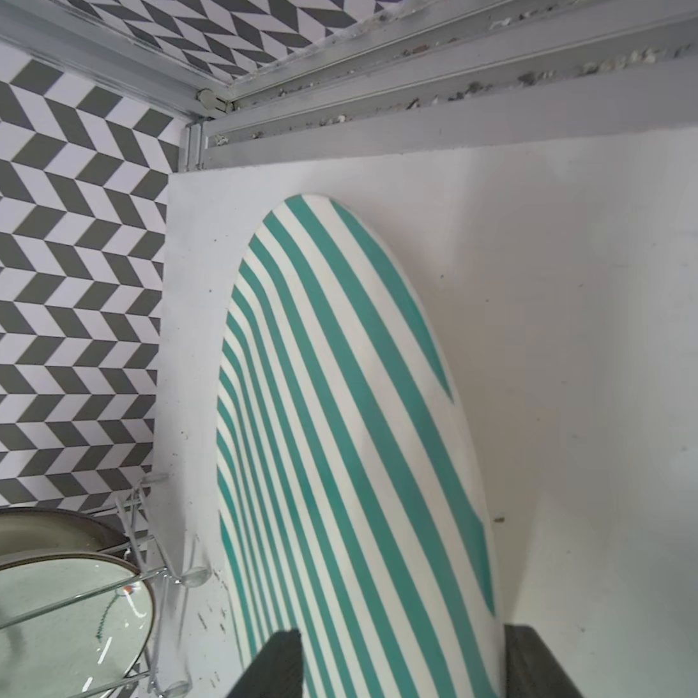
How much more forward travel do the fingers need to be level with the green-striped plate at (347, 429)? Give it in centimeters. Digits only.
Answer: 8
